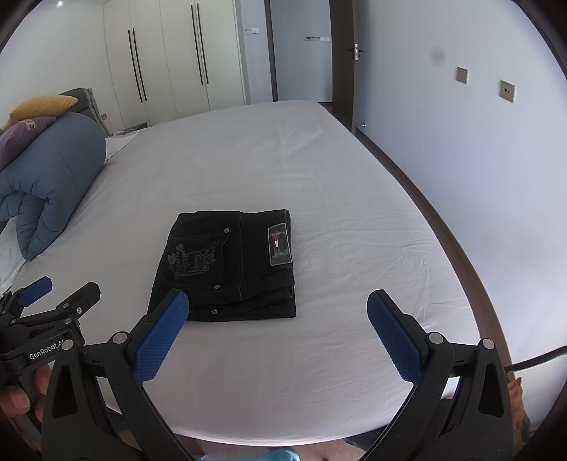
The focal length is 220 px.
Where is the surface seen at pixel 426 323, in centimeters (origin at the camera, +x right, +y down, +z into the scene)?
(26.5, 16.3, 30.8)

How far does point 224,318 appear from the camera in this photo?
35.4 cm

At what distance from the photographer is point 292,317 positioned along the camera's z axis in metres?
0.354

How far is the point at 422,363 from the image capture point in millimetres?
61

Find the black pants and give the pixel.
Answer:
[230, 266]

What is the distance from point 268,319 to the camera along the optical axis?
0.354 metres

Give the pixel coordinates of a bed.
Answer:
[354,198]

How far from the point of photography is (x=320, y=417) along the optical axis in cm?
22.9

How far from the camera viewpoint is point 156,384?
0.265 metres

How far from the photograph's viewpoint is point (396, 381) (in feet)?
0.817

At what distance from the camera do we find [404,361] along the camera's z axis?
2.89 inches
